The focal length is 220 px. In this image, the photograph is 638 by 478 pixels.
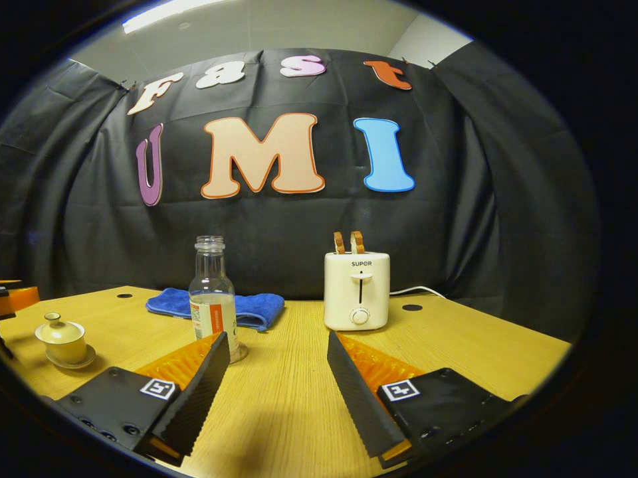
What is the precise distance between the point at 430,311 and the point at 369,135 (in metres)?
0.584

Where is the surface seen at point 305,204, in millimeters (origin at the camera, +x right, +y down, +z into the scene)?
(-36, -107, 581)

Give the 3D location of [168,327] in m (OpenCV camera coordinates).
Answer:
(-0.298, 0.207, 0.316)

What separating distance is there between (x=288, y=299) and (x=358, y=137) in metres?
0.594

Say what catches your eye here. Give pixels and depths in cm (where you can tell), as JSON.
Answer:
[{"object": "pale teacup", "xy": [61, 335]}, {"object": "white toaster", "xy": [357, 289], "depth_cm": 35.2}, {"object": "folded blue towel", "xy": [251, 309], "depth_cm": 38.5}, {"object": "wooden table", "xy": [284, 398], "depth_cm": 16.6}]

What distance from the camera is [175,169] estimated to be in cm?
57.6

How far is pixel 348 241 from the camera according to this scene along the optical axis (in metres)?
0.584

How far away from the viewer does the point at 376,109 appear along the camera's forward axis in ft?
1.927

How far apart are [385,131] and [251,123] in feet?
1.427

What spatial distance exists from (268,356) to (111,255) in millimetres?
858

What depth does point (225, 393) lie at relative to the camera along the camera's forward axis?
0.161 meters

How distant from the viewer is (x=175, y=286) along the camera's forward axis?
592mm

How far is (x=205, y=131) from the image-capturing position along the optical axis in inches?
22.82

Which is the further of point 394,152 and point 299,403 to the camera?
point 394,152

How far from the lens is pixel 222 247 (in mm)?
250

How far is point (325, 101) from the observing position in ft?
1.933

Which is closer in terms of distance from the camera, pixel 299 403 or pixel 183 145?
pixel 299 403

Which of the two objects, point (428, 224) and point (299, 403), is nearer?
point (299, 403)
